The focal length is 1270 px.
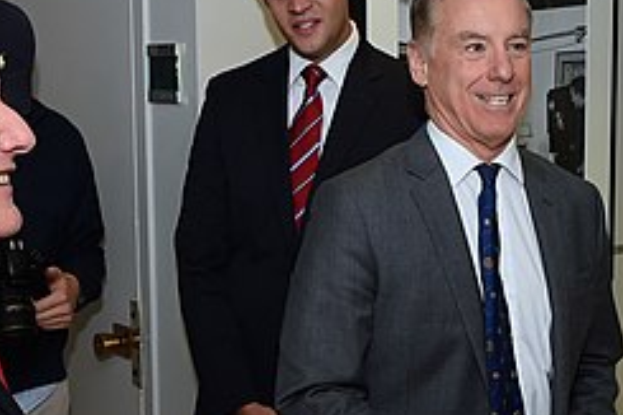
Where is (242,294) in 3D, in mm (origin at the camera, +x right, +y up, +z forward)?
(-136, -173, 2551)

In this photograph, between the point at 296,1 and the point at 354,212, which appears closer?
the point at 354,212

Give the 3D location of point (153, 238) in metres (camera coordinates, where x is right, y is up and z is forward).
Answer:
(-0.35, -0.07, 2.88)

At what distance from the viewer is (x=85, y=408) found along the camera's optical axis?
3201mm

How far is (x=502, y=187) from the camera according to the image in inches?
78.6

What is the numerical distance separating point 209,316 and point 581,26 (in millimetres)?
1375

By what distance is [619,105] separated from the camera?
3485 millimetres

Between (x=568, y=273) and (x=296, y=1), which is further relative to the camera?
(x=296, y=1)

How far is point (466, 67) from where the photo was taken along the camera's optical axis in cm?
192

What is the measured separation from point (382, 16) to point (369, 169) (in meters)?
1.01

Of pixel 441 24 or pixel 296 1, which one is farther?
pixel 296 1

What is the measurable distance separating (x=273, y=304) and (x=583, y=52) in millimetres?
1282

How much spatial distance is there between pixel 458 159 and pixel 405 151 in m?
0.08

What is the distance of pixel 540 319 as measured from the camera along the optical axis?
6.46ft

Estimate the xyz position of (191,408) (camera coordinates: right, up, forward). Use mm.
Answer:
(-261, -442, 2804)

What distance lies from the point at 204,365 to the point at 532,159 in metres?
0.83

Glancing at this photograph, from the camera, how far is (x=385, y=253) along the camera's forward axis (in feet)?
6.18

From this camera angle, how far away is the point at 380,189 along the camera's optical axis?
1924 millimetres

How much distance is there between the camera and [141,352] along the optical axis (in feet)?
9.64

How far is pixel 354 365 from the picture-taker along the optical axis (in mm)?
1879

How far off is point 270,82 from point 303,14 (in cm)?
16
